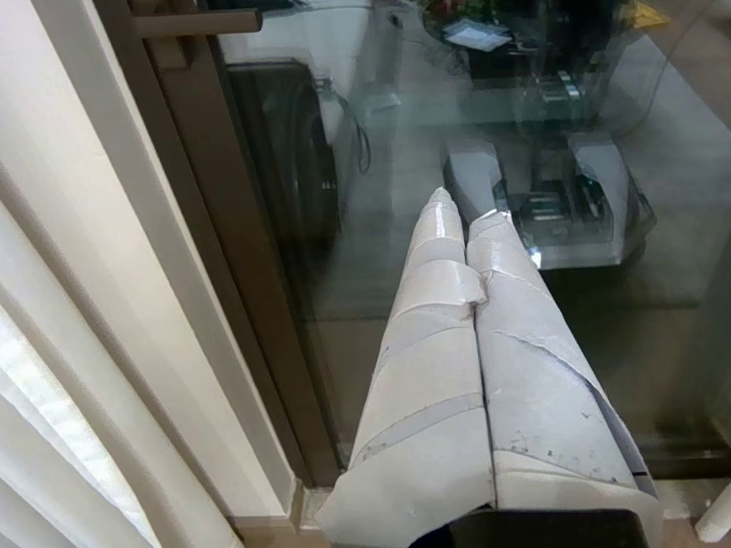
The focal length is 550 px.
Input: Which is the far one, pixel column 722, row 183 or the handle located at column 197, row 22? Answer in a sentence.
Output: Of pixel column 722, row 183 and the handle located at column 197, row 22, the more remote from the camera is pixel column 722, row 183.
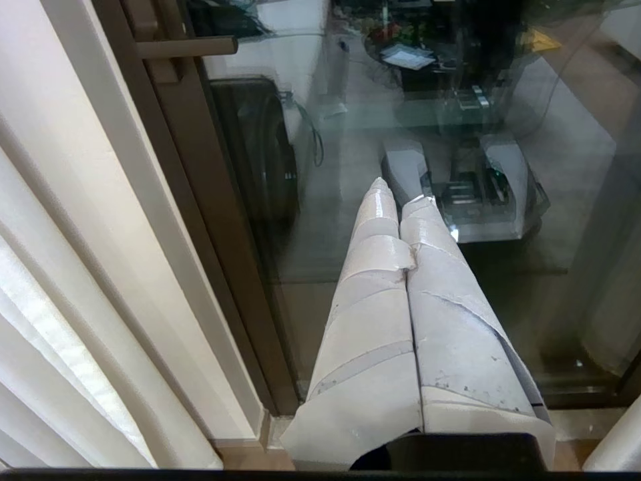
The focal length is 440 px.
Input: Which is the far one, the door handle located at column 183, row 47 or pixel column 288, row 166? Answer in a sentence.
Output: Of the door handle located at column 183, row 47 and pixel column 288, row 166, the more remote from the camera is pixel column 288, row 166.
